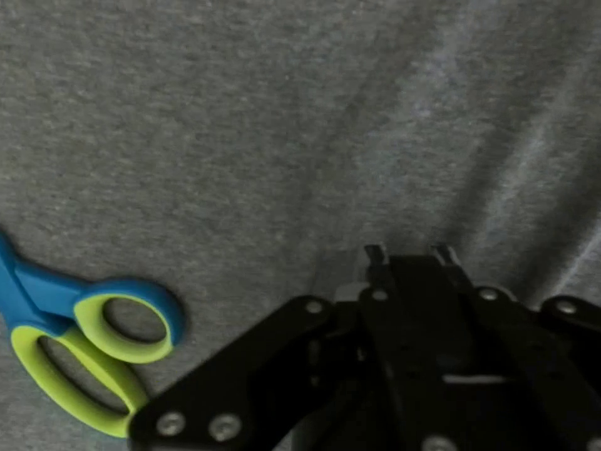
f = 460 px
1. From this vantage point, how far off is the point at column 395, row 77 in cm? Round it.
roughly 17 cm
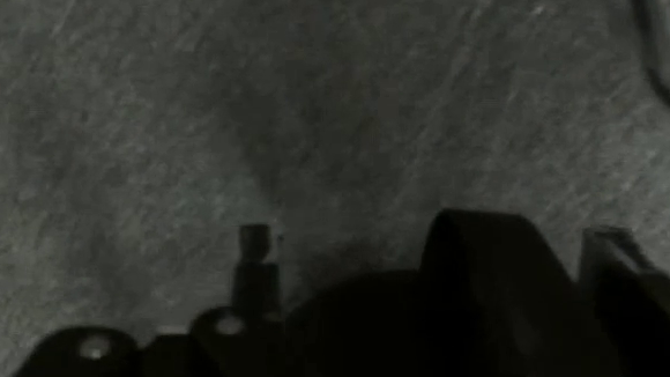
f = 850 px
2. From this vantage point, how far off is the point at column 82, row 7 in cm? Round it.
roughly 17 cm
